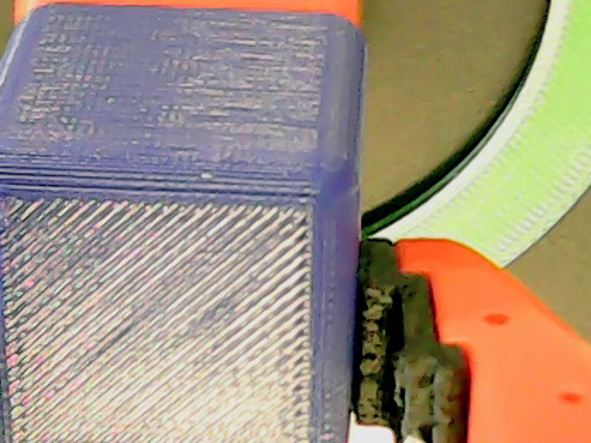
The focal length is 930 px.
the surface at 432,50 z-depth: 8.0 centimetres
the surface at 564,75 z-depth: 7.9 centimetres
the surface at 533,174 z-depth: 8.3 centimetres
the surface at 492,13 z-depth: 7.8 centimetres
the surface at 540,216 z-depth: 8.4 centimetres
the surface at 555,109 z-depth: 8.0 centimetres
